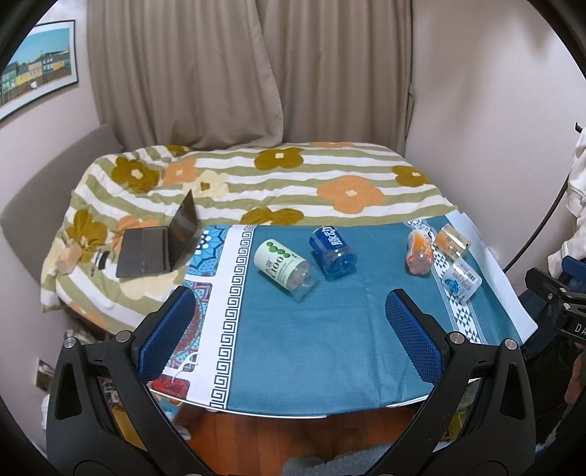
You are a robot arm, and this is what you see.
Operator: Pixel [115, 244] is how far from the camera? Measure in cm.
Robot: Approximately 71.8 cm.
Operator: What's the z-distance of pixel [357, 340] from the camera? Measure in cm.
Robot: Approximately 31.5 cm.
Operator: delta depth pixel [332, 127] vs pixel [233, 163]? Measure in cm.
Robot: Approximately 26.8 cm.
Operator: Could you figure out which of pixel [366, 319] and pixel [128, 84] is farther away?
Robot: Pixel [128, 84].
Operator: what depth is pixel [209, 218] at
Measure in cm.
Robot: Approximately 85.5 cm.
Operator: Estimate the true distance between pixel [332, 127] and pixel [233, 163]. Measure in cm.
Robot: Approximately 73.1 cm.
